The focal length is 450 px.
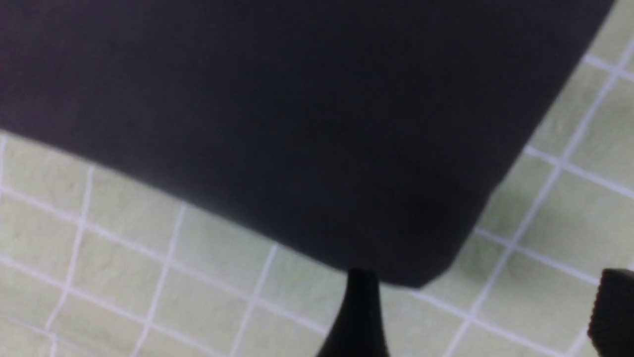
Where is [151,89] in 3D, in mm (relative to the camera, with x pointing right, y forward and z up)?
(-77, 199, 43)

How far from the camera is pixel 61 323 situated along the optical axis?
252 millimetres

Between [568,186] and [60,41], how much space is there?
22.7 cm

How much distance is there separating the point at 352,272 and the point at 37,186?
19.5 centimetres

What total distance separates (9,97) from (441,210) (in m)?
0.206

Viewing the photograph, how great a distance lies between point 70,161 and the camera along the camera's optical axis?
8.68 inches

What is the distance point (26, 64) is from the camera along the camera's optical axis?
0.204 meters

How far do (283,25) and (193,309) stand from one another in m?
0.149

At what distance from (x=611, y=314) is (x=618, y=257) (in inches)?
4.33

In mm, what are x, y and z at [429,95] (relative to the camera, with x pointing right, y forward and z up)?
(42, 182, 37)

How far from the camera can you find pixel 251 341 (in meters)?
0.236

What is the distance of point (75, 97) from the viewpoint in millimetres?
205

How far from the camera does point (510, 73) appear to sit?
0.175 metres

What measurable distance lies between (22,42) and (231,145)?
4.11 inches

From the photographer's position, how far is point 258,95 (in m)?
0.192

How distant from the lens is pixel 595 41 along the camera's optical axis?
0.563 ft

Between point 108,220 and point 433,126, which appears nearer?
point 433,126

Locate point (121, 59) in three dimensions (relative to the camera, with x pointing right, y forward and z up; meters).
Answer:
(-0.089, 0.197, 0.056)

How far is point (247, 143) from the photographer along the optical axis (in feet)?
0.653

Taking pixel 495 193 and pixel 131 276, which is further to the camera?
pixel 131 276
